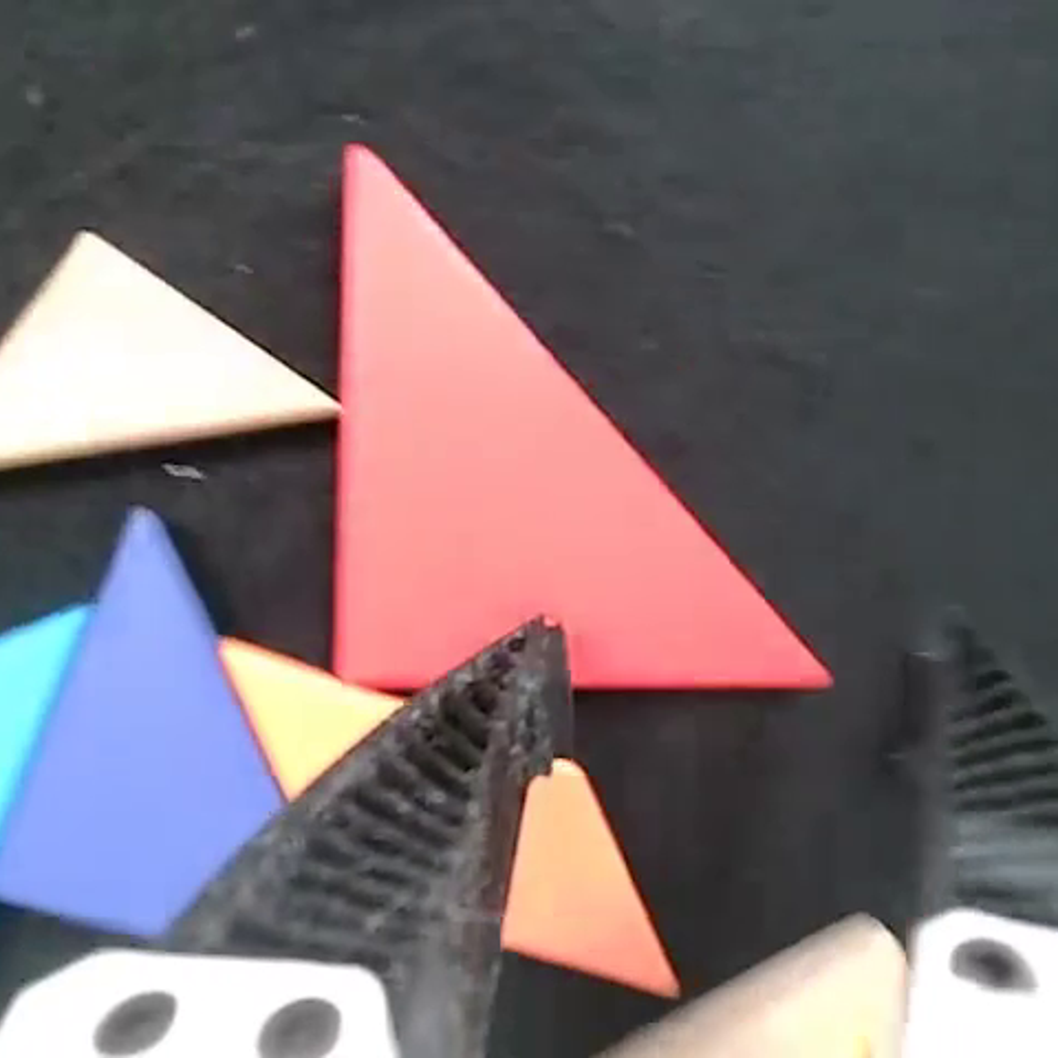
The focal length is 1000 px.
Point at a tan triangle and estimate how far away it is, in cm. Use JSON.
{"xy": [122, 364], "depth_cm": 13.0}
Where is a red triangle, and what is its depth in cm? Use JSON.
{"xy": [483, 532], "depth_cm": 14.3}
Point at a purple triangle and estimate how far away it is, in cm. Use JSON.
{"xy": [122, 752], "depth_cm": 12.8}
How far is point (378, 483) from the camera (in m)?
0.139
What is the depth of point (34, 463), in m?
0.129
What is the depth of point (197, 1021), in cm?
7.2
